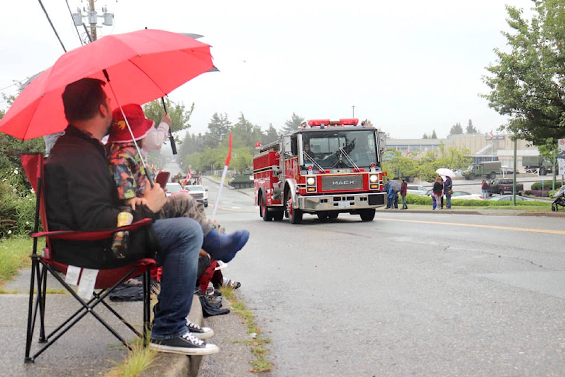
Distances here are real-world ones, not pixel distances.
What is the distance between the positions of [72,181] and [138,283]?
2.55 m

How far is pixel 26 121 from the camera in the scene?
397 centimetres

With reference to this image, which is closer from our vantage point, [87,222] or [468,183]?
[87,222]

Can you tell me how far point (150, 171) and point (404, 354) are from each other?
211 centimetres

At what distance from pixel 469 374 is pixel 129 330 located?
2238 mm

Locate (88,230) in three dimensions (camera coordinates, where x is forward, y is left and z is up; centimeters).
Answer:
(327, 104, -22)

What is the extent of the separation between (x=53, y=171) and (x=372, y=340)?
2588mm

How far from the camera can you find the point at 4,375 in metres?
3.19

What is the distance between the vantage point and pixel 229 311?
547 centimetres

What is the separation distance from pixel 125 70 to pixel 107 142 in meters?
0.92

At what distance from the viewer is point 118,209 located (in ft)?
10.9

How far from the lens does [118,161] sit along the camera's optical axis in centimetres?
347

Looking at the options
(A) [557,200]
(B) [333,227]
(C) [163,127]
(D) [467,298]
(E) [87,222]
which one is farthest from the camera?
(A) [557,200]

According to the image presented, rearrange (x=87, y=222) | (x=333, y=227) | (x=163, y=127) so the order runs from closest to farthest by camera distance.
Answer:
(x=87, y=222) → (x=163, y=127) → (x=333, y=227)

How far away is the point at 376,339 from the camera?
15.0ft

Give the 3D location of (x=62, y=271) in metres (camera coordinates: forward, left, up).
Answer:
(3.66, 1.33, -0.50)

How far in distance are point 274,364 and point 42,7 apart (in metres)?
5.13

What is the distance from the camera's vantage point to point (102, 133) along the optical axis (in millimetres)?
3590

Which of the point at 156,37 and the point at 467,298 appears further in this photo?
the point at 467,298

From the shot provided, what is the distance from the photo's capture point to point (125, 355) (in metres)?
3.55

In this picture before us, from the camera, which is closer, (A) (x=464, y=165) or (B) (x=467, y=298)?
(B) (x=467, y=298)

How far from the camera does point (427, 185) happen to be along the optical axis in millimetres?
71625

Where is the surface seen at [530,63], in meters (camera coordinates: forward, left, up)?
(21.98, -8.98, 4.51)
